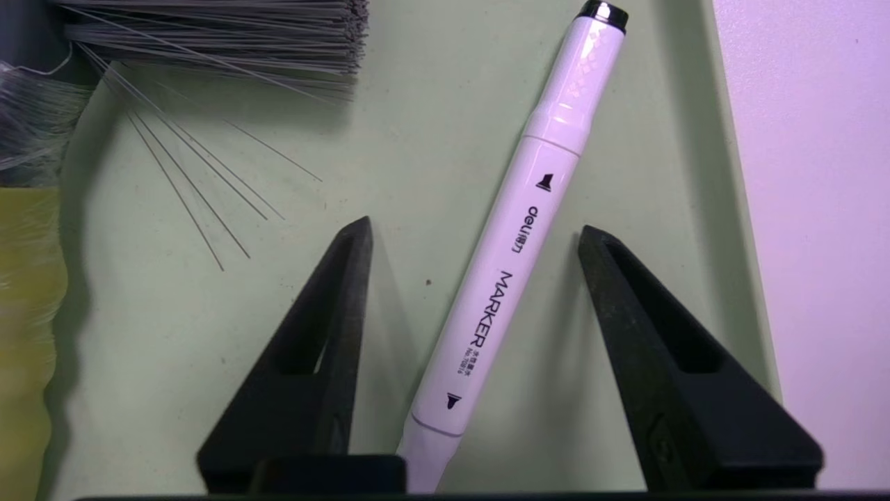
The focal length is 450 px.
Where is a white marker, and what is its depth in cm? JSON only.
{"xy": [557, 127], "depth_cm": 10.9}
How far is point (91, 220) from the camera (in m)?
0.127
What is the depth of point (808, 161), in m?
0.126
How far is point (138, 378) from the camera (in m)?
0.134
